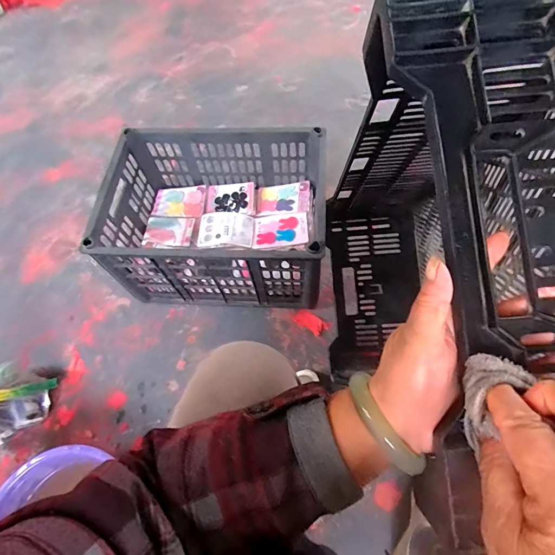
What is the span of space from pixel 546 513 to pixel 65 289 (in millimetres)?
1127

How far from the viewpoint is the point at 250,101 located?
1.207 meters

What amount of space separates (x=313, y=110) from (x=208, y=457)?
45.55 inches

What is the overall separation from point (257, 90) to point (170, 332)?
0.904m

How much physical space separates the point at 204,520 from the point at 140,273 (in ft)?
2.102

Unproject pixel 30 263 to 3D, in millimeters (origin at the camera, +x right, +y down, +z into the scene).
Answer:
(-731, -41, 1019)

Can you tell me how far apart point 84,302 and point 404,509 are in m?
0.910

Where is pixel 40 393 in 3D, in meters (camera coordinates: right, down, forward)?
(-0.539, 0.264, 0.783)

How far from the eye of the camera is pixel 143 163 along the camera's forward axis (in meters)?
0.859

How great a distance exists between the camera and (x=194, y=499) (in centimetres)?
24.4

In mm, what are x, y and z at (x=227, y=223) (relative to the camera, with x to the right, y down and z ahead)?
(-124, -134, 859)

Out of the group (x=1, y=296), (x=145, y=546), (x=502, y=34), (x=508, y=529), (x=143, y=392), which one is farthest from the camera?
(x=1, y=296)

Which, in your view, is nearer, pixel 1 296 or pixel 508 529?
pixel 508 529

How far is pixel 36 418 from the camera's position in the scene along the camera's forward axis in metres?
0.783

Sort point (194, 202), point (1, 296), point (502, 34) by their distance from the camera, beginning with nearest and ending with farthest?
point (502, 34) → point (194, 202) → point (1, 296)

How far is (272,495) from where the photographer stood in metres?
0.238

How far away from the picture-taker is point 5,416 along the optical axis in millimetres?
745

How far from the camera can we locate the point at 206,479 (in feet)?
0.812

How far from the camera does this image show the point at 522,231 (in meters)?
0.236

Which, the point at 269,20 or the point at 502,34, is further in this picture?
the point at 269,20

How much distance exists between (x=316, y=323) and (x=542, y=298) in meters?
0.631

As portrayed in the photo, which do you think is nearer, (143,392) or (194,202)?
(143,392)

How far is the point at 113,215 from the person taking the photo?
2.481ft
